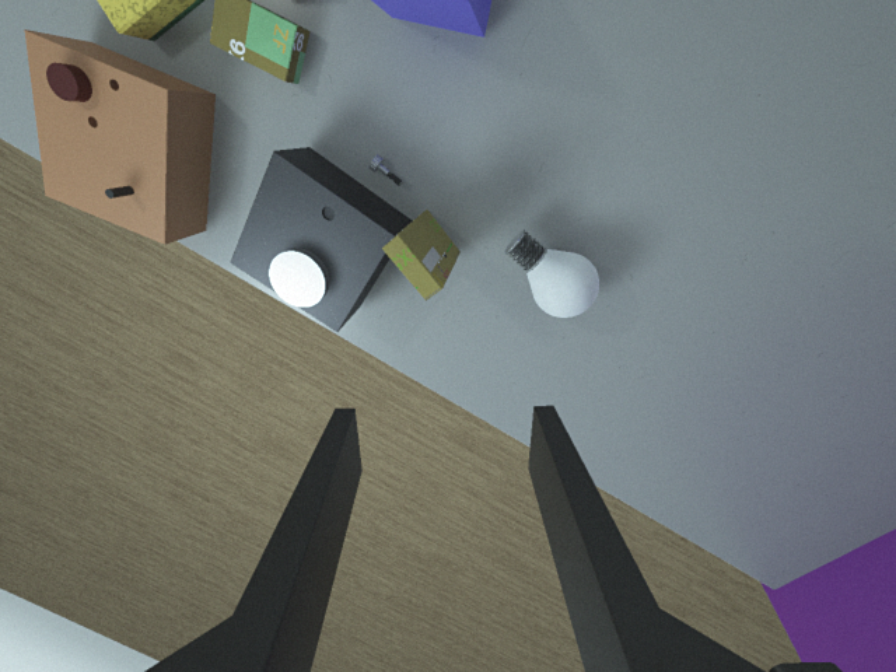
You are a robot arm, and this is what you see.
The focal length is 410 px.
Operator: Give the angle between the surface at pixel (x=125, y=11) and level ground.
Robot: About 1 degree
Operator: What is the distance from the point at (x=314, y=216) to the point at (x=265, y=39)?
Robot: About 0.134 metres
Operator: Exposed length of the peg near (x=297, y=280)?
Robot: About 0.010 metres
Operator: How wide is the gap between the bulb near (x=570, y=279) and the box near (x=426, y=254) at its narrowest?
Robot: About 0.043 metres
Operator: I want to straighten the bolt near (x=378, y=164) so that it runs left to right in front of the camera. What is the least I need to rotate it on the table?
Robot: About 38 degrees
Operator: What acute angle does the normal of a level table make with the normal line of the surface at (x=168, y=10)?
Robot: About 90 degrees
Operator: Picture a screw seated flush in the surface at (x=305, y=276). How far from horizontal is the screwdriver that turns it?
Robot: About 90 degrees
